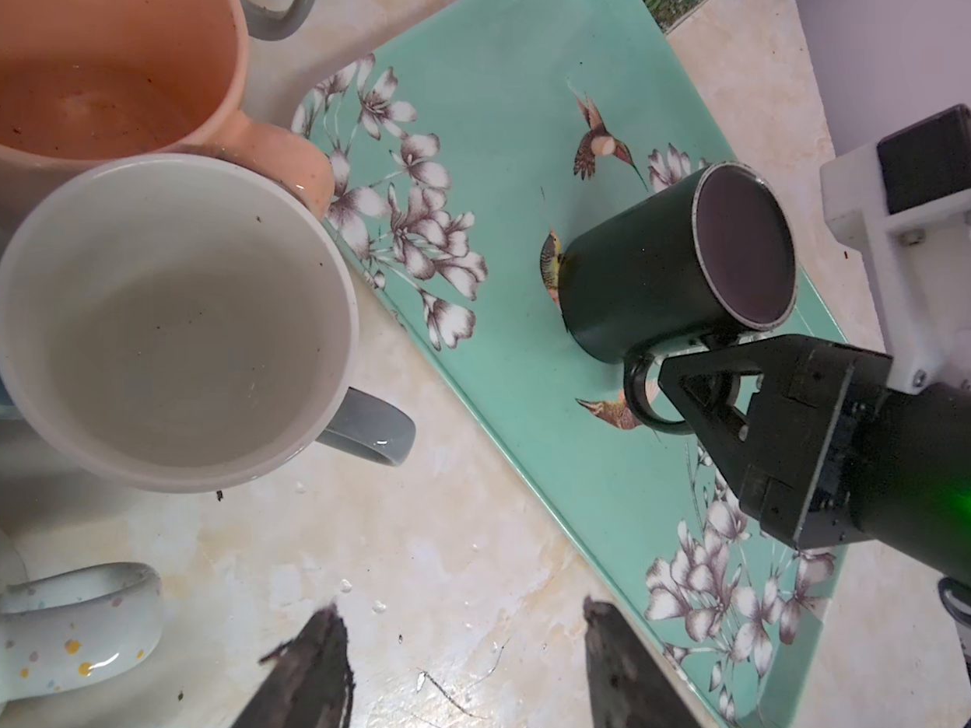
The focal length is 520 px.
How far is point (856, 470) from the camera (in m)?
0.181
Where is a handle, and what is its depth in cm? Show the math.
Location: (371, 429)
Endpoints: (358, 456), (382, 401)
Size in pixels = √((382 - 358)² + (456 - 401)²) = 60 px
Real size ≈ 1.9 cm
Distance from the camera = focal length × real size / size in pixels = 520 × 1.9 / 60 = 16.5 cm
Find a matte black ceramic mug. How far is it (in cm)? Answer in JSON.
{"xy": [678, 277], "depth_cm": 24.1}
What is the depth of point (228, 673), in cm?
20.6
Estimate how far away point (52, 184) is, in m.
0.131
